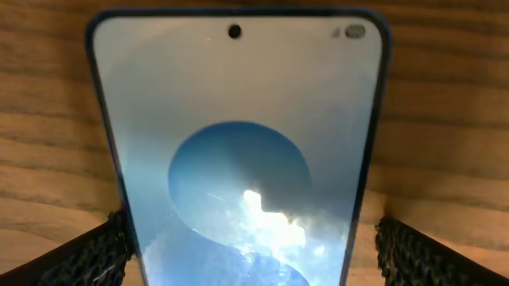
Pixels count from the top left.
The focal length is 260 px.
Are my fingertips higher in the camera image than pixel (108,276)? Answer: yes
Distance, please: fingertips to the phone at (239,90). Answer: 55 millimetres
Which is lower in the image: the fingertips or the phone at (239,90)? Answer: the fingertips
